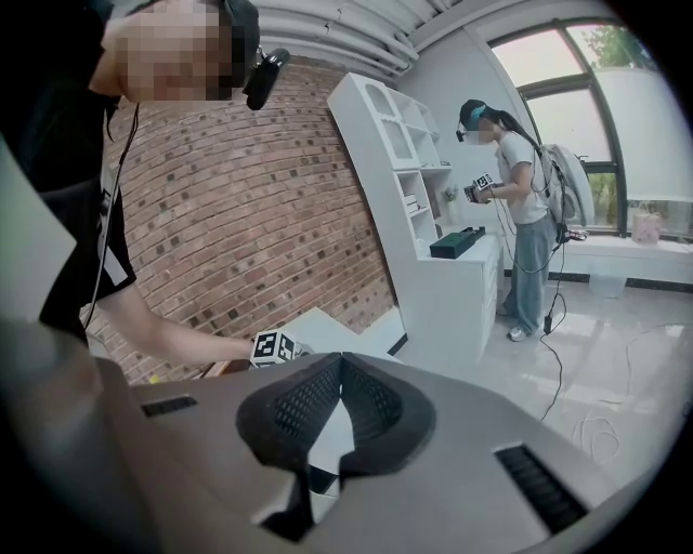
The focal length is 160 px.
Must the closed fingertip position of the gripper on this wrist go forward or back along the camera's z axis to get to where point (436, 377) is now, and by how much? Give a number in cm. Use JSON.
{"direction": "back", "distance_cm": 3.7}

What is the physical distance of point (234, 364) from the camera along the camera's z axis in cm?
44.6

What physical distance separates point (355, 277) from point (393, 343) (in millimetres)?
639

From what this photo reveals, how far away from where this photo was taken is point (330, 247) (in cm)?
93.1

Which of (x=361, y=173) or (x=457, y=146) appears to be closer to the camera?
(x=361, y=173)

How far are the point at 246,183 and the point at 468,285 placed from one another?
1184mm

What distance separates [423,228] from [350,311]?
0.731 metres

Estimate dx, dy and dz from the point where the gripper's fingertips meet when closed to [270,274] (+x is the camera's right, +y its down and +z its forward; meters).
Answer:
(-0.356, -0.042, 0.651)

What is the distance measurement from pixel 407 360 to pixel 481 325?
629 mm

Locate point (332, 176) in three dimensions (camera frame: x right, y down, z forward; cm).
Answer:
(-7.2, -57.4, 90.9)

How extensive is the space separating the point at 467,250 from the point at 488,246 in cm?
12.1

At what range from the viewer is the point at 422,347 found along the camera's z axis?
1.174 metres

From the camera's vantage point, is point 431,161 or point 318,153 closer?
point 318,153

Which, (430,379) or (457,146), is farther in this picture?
(457,146)

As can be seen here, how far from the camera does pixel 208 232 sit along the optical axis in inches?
23.25

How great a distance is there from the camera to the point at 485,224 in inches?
47.03

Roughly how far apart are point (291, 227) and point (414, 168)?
0.785 m

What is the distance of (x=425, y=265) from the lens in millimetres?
870

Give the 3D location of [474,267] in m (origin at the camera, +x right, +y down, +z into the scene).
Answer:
(0.597, -0.019, 0.641)

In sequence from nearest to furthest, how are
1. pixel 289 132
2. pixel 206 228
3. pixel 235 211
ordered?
pixel 206 228, pixel 235 211, pixel 289 132

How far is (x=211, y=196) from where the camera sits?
580 millimetres

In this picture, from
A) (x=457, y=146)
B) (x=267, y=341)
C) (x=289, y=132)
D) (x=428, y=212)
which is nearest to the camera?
(x=267, y=341)

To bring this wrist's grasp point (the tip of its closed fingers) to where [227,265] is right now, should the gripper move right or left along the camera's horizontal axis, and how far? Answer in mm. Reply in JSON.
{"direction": "left", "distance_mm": 518}

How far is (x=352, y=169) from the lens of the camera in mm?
980

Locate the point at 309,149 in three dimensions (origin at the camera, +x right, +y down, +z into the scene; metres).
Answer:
(-0.207, -0.708, 0.813)

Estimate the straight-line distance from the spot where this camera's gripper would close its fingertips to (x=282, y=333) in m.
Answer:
0.247

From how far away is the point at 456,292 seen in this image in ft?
2.539
